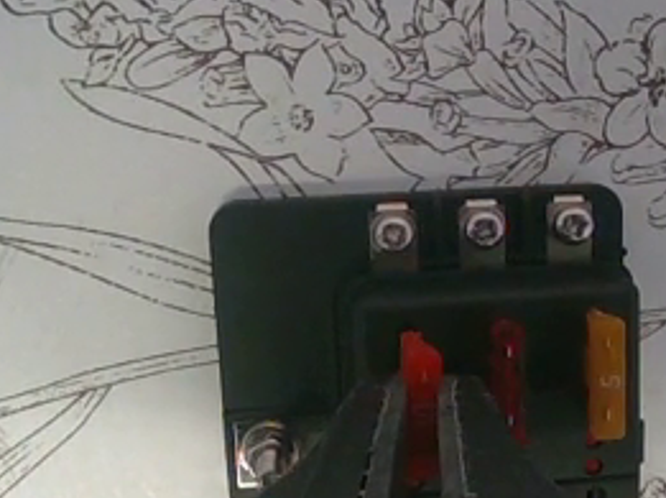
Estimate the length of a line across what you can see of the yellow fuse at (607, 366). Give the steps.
Physical size: about 2.0 cm
Opposite edges: (607, 315), (607, 440)
Size in the image = 440 - 315 = 125 px
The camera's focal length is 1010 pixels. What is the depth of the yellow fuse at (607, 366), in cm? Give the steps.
Depth = focal length * physical size / size in the image = 1010 * 2.0 / 125 = 16.2 cm
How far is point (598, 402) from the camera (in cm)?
16.1
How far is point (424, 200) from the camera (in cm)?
16.8
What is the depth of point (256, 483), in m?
0.169
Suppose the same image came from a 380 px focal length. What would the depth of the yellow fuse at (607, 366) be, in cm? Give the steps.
Depth = focal length * physical size / size in the image = 380 * 2.0 / 125 = 6.1 cm
